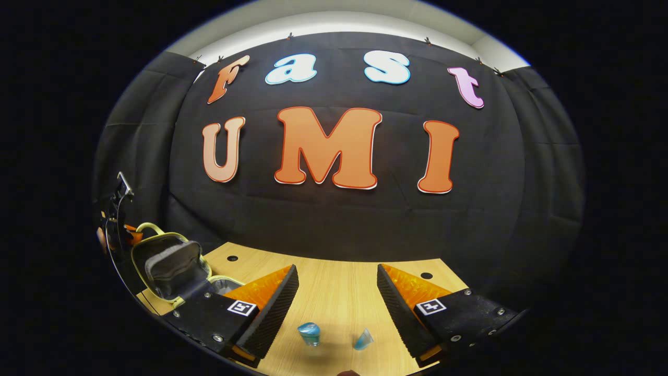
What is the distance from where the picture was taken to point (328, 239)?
0.629 metres

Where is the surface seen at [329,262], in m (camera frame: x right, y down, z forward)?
(-0.036, 0.340, 0.667)

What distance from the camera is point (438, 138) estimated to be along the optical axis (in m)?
0.485

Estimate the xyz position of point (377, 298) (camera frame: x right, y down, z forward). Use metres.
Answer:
(0.133, 0.396, 0.440)

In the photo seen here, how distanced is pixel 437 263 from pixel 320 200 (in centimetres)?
61.8

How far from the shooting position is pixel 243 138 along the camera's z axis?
544mm

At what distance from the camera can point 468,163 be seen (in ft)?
1.605

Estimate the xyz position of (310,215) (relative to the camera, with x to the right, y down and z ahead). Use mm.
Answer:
(-96, 95, 597)

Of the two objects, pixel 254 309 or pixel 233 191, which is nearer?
pixel 254 309

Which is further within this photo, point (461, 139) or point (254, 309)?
point (461, 139)

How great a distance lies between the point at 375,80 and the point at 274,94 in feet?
1.275

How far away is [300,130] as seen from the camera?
51.8 centimetres

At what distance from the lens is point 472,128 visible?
456 mm

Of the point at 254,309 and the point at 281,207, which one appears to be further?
the point at 281,207

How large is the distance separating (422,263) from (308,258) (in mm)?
519

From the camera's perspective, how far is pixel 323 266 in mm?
633

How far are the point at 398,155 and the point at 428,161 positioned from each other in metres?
0.113

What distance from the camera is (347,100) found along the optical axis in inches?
19.41

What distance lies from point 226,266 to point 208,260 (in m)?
0.105

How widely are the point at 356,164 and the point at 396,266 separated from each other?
0.507 m

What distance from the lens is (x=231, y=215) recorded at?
628mm
